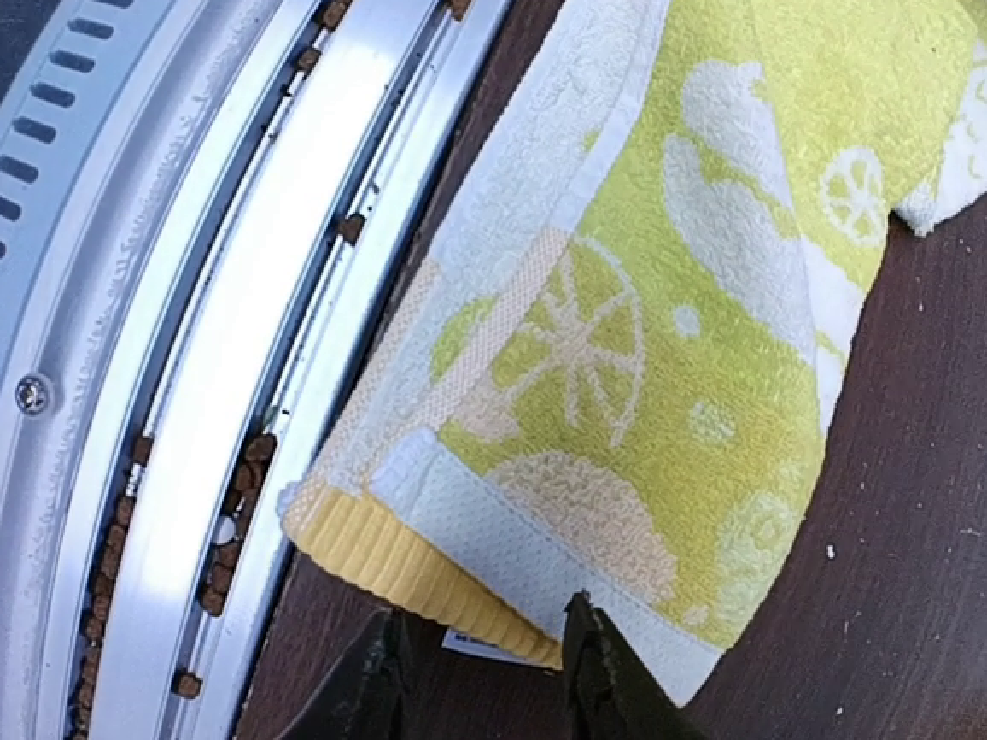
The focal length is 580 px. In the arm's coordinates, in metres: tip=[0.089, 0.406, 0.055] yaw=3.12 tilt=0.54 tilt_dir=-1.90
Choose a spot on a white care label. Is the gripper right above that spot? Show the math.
White care label: at (458, 641)
Spot straight below the gripper: (461, 574)
Gap right in the picture ~ -0.001 m
Gap up in the picture ~ -0.022 m
Picture right, in the arm's axes = (cos(yaw), sin(yaw)) = (cos(3.12), sin(3.12)) = (-1.000, 0.022)
Picture up, in the arm's axes = (-sin(yaw), cos(yaw)) = (-0.022, -1.000)
Move = gap right * picture right + gap up * picture up = -0.001 * (-1.000, 0.022) + (-0.022) * (-0.022, -1.000) = (0.001, 0.022) m
Target = tip + move = (0.089, 0.406) + (0.001, 0.022) = (0.090, 0.428) m
Distance to move = sqrt(0.001**2 + 0.022**2) = 0.022 m
Lined up (within 0.02 m)? 0.022 >= 0.02, so no
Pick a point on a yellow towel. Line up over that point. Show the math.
Yellow towel: at (591, 407)
Spot straight below the gripper: (461, 574)
Gap right in the picture ~ 0.030 m
Gap up in the picture ~ 0.039 m
Picture right, in the arm's axes = (cos(yaw), sin(yaw)) = (cos(3.12), sin(3.12)) = (-1.000, 0.022)
Picture up, in the arm's axes = (-sin(yaw), cos(yaw)) = (-0.022, -1.000)
Move = gap right * picture right + gap up * picture up = 0.030 * (-1.000, 0.022) + 0.039 * (-0.022, -1.000) = (-0.031, -0.038) m
Target = tip + move = (0.089, 0.406) + (-0.031, -0.038) = (0.058, 0.368) m
Distance to move = sqrt((-0.031)**2 + (-0.038)**2) = 0.049 m
Lined up before moving (within 0.02 m)? 0.049 >= 0.02, so no
